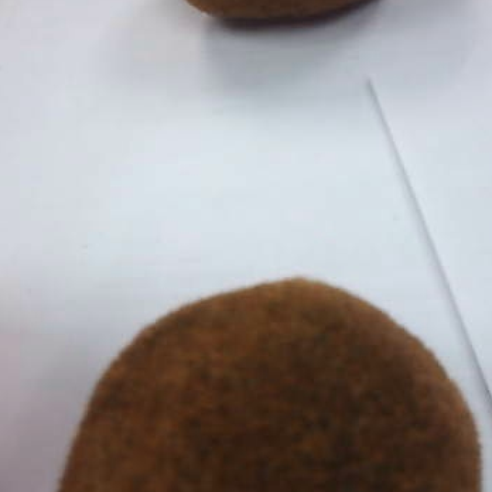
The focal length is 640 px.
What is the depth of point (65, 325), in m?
0.149
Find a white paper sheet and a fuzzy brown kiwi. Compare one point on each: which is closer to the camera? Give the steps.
White paper sheet: at (168, 183), depth ≈ 16.5 cm
Fuzzy brown kiwi: at (269, 481), depth ≈ 7.2 cm
Compare the depths: 7.2 < 16.5
Closer: fuzzy brown kiwi
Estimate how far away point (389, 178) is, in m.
0.152
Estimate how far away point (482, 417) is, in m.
0.119
